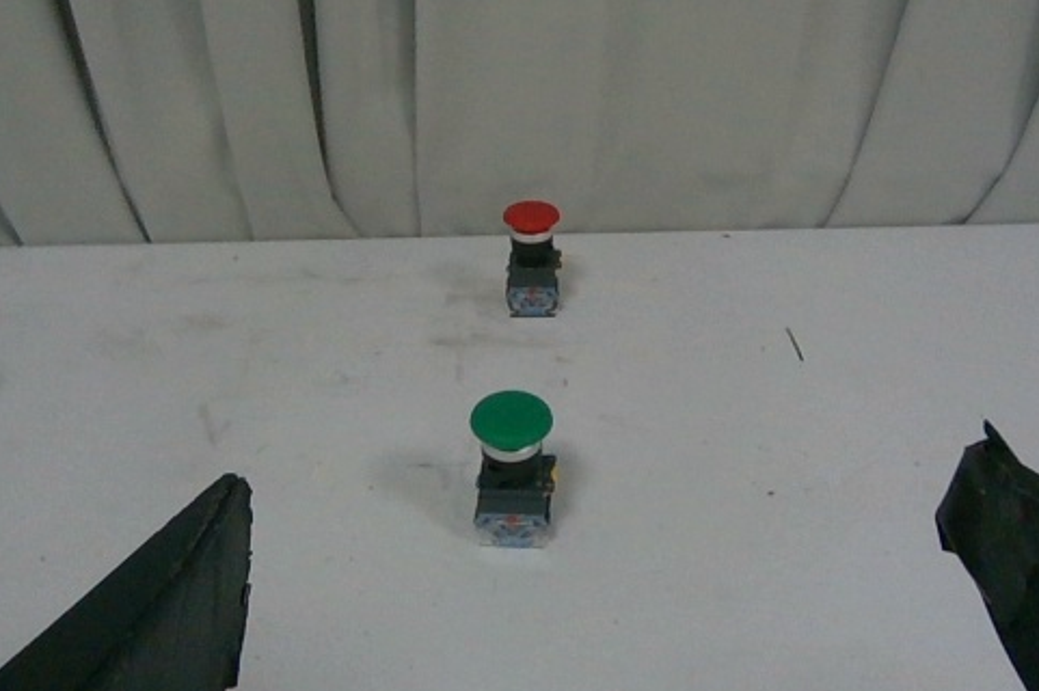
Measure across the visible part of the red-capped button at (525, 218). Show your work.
Physical span: about 3.6 cm
Edges: (504, 218), (558, 218)
Span in the image = 558 - 504 = 54 px
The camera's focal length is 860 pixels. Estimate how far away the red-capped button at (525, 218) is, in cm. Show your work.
Distance from the camera = focal length * physical span / span in the image = 860 * 3.6 / 54 = 57.3 cm
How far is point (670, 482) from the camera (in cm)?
46.3
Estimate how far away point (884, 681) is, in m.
0.36
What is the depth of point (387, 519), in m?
0.45
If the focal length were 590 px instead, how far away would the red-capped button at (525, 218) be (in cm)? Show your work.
Distance from the camera = focal length * physical span / span in the image = 590 * 3.6 / 54 = 39.3 cm
